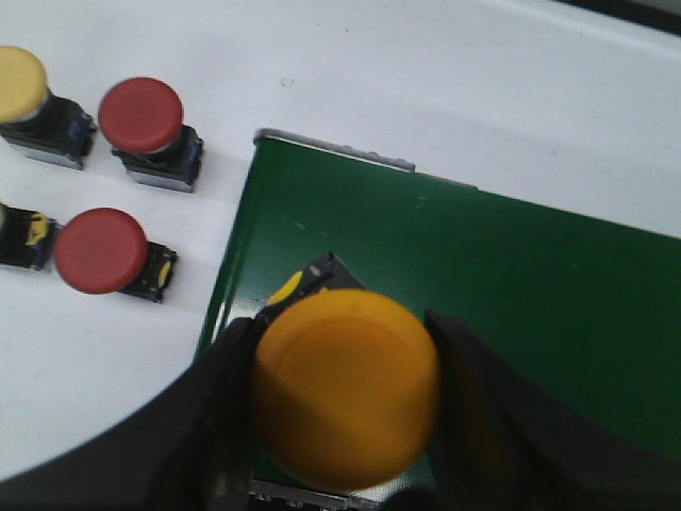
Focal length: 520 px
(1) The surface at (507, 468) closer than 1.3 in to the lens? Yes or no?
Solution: No.
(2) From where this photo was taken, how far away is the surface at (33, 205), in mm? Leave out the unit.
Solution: 301
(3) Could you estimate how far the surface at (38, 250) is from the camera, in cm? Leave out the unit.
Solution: 27
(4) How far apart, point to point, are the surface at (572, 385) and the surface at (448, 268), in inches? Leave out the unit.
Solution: 3
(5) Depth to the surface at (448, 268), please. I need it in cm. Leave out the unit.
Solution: 25
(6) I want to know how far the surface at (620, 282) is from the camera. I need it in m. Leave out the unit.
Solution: 0.26
